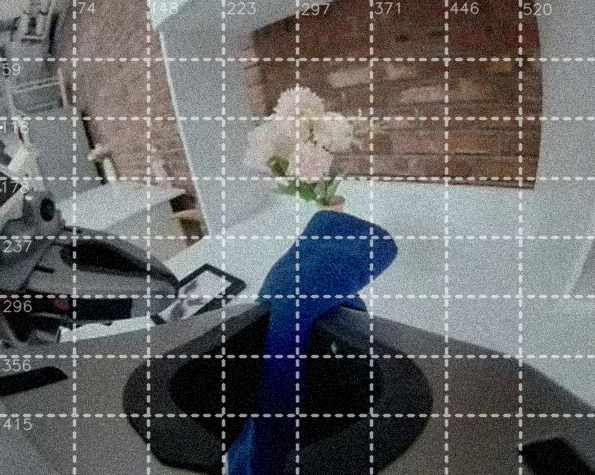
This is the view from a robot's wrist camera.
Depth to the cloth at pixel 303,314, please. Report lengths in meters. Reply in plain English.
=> The z-distance from the camera to the cloth at pixel 303,314 is 0.098 m.
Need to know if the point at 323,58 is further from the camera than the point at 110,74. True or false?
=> False.
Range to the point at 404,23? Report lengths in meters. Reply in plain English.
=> The point at 404,23 sits 0.369 m from the camera.
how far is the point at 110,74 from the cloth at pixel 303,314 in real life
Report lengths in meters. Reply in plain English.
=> The 3D distance between the cloth at pixel 303,314 and the point at 110,74 comes to 1.837 m.
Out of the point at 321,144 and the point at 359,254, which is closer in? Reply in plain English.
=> The point at 321,144 and the point at 359,254 differ in depth, and the closer of them is the point at 359,254.
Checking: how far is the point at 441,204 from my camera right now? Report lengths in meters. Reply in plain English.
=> The point at 441,204 is at a depth of 0.490 m.
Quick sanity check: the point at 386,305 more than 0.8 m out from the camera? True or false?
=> False.
